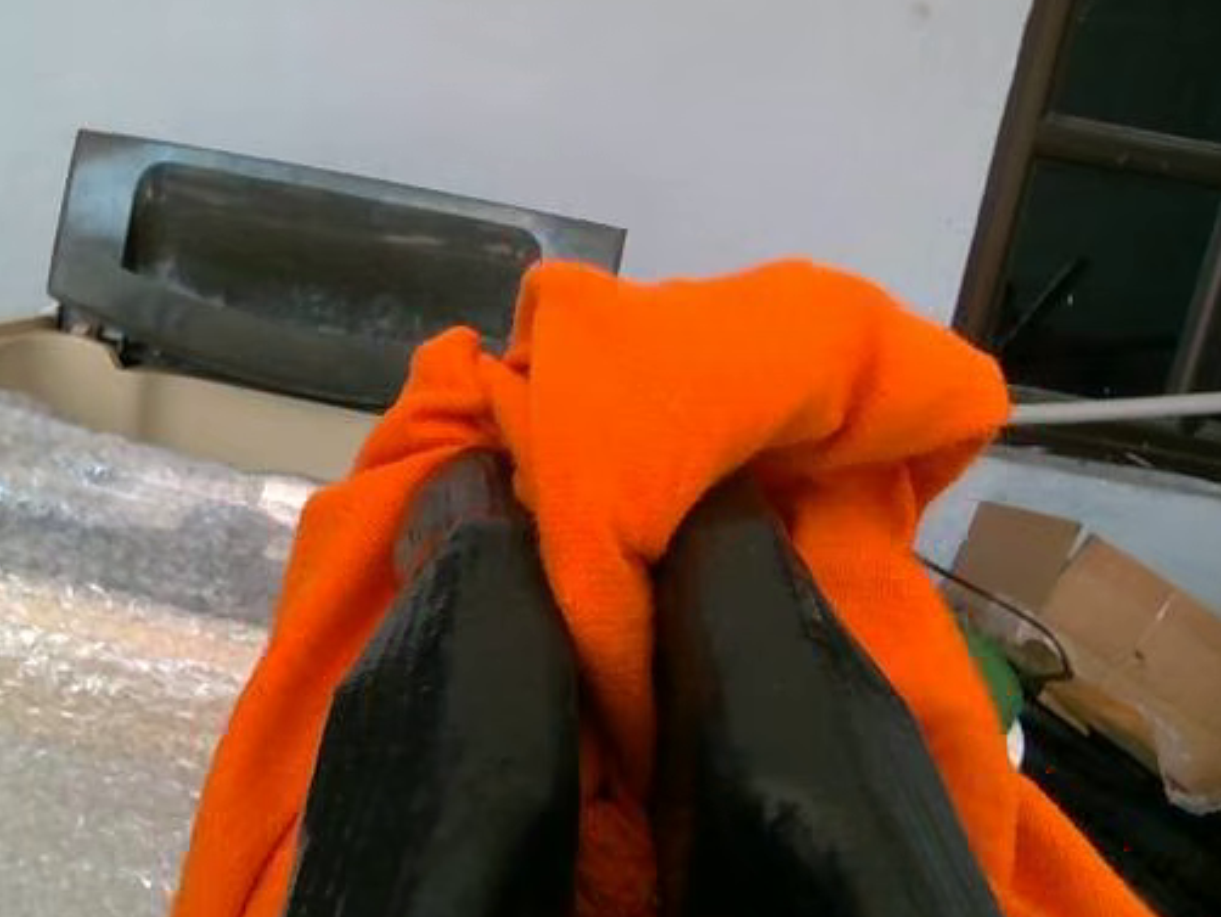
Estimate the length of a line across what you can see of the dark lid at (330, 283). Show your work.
True size ≈ 17.4 cm
Edge pixels: (310, 397), (351, 175)
Size in the image = √((351 − 310)² + (397 − 175)²) = 226 px
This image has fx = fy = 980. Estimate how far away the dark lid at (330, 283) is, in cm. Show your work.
Distance from the camera = focal length × true size ÷ size in the image = 980 × 17.4 ÷ 226 = 75.5 cm
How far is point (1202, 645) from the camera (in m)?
0.81
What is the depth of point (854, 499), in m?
0.09
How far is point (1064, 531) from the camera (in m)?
0.86
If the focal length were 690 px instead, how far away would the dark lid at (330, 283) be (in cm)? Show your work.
Distance from the camera = focal length × true size ÷ size in the image = 690 × 17.4 ÷ 226 = 53.1 cm
